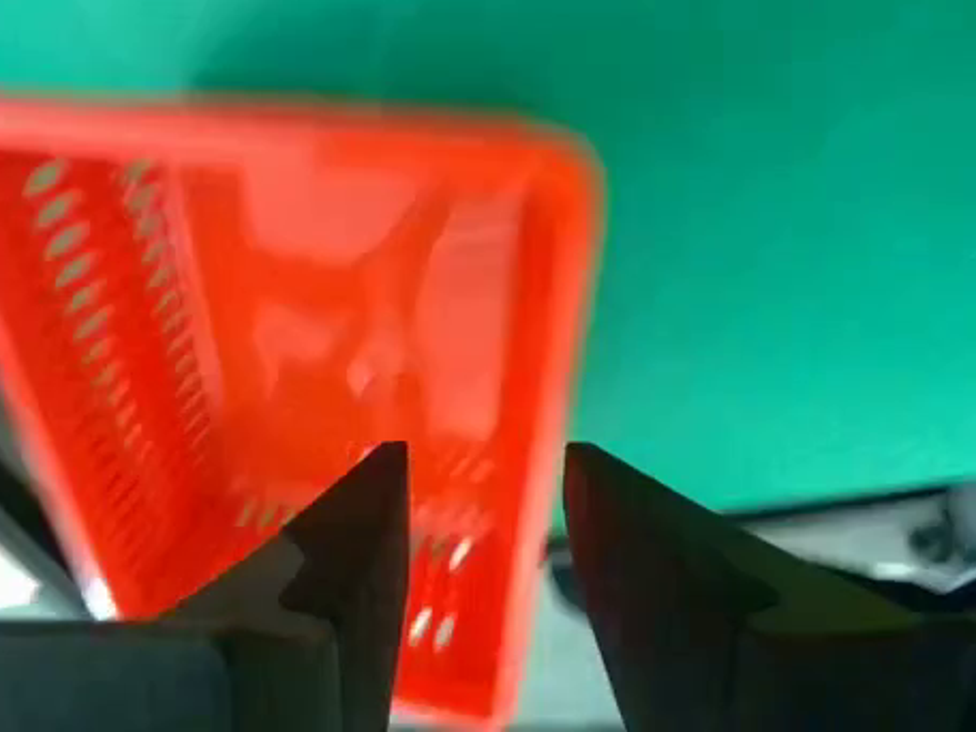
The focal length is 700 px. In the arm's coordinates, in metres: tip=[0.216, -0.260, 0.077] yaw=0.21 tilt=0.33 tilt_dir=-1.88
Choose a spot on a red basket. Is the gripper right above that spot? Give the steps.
Red basket: at (275, 283)
Where the gripper would land: (513, 255)
Error right in the picture ≈ -0.062 m
Error up in the picture ≈ -0.013 m
Picture right, in the arm's axes = (cos(yaw), sin(yaw)) = (cos(0.21), sin(0.21)) = (0.978, 0.208)
Picture up, in the arm's axes = (-sin(yaw), cos(yaw)) = (-0.208, 0.978)
Move = error right × picture right + error up × picture up = -0.062 × (0.978, 0.208) + (-0.013) × (-0.208, 0.978) = (-0.058, -0.026) m
New position = tip + move = (0.216, -0.260) + (-0.058, -0.026) = (0.158, -0.286) m
Distance to move = √((-0.058)² + (-0.026)²) = 0.064 m
Lined up (within 0.02 m)? 0.064 ≥ 0.02, so no
